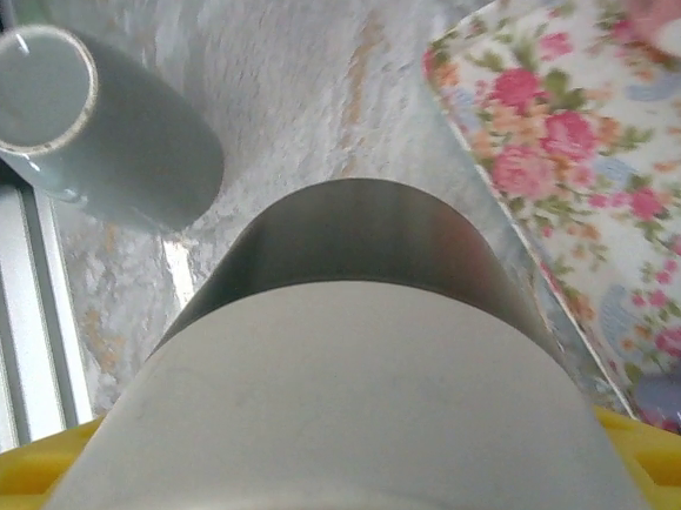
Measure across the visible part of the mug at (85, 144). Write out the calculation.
Actual size ≈ 6.7 cm
Endpoints: (55, 197), (134, 62)
Size in pixels = √((134 - 55)² + (197 - 62)²) = 156 px
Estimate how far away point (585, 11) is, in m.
0.261
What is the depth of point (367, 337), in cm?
6.2
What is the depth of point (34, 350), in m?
0.268
